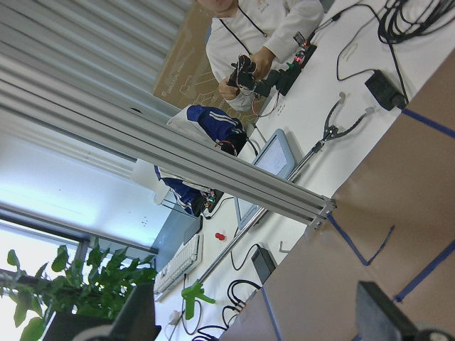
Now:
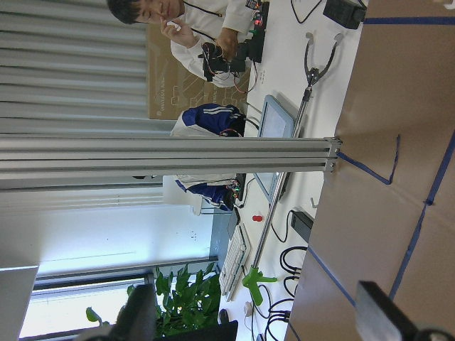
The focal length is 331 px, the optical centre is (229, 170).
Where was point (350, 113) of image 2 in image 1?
[355, 184]
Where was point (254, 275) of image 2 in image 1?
[196, 290]
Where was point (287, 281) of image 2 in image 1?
[226, 310]
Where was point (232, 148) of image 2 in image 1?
[238, 170]
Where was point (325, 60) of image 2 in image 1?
[348, 124]
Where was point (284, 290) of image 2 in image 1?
[220, 317]
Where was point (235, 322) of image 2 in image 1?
[159, 327]
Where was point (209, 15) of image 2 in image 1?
[255, 30]
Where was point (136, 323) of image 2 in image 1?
on the gripper
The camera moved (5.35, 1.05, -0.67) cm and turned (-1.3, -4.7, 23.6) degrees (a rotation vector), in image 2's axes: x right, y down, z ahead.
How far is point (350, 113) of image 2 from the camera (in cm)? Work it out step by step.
Same point in image 1: (355, 184)
Lens distortion: small
Without the rotation = (355, 184) rotated by (1.3, 4.7, -23.6) degrees = (380, 118)
Shift in x = 380 - 350 = 30 px
Pixels from centre = 380 - 229 = 151 px
Depth = (focal length * move right - pixels from centre * move ahead) / shift = (331 * 5.35 - 151 * (-0.67)) / 30 = (1770.85 - (-101.17)) / 30 = 1872.02 / 30 = 62.4 cm
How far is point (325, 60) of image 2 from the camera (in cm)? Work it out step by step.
Same point in image 1: (348, 124)
Lens distortion: small
Without the rotation = (348, 124) rotated by (1.3, 4.7, -23.6) degrees = (348, 64)
Shift in x = 348 - 325 = 23 px
Pixels from centre = 348 - 229 = 119 px
Depth = (focal length * move right - pixels from centre * move ahead) / shift = (331 * 5.35 - 119 * (-0.67)) / 23 = (1770.85 - (-79.73)) / 23 = 1850.58 / 23 = 80.5 cm
